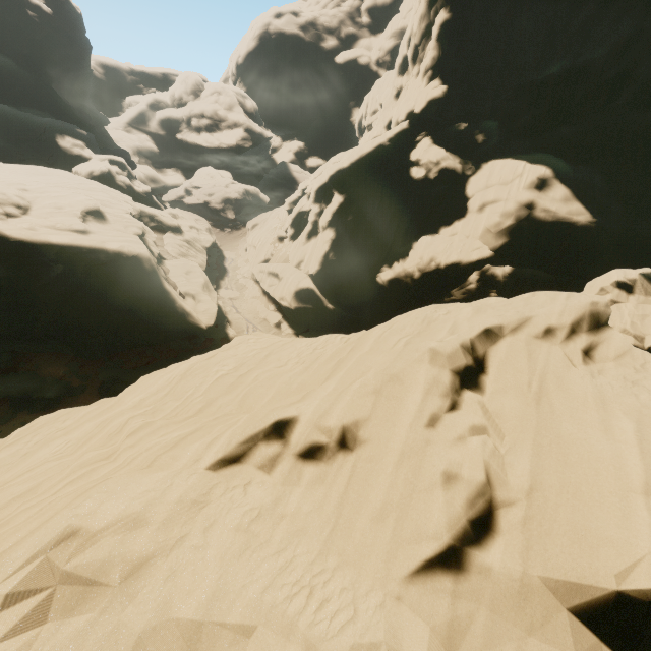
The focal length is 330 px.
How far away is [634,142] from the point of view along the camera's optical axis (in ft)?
93.6

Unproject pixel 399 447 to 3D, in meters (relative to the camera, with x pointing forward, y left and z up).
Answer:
(6.68, -1.51, -2.50)

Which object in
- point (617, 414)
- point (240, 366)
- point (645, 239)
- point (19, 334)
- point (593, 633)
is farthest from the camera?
point (645, 239)

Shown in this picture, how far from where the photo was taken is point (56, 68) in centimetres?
5372

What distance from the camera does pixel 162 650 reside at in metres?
4.78

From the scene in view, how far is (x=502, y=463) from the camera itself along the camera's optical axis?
6379mm

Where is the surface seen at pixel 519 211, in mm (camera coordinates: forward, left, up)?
(26359, -15692, 9267)

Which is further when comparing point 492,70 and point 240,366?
point 492,70

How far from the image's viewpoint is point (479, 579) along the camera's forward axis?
217 inches

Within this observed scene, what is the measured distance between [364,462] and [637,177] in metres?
36.4

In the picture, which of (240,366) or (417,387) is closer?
(417,387)

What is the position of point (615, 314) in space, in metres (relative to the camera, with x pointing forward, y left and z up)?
(18.70, -16.69, 0.61)

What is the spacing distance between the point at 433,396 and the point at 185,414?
8250 millimetres

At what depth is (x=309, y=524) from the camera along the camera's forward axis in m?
6.36

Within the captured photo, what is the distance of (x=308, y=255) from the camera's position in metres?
37.1

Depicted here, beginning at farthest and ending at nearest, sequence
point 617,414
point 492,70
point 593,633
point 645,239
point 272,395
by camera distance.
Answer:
1. point 492,70
2. point 645,239
3. point 272,395
4. point 617,414
5. point 593,633

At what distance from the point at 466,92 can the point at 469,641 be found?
3982cm

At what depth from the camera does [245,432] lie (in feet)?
24.5

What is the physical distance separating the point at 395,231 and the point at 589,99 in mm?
21557

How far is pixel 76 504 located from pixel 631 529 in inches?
365

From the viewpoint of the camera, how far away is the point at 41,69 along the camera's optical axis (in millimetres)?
51344

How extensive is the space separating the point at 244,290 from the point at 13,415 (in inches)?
1000

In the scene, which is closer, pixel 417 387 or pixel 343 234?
pixel 417 387
